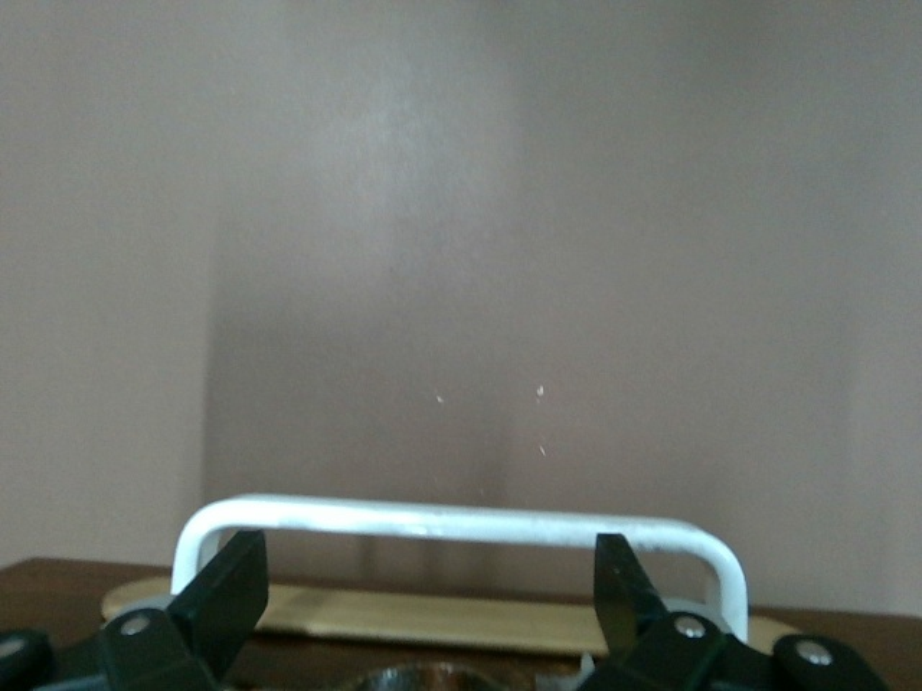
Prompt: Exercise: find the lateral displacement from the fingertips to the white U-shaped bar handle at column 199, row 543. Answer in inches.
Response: 2.8 in left.

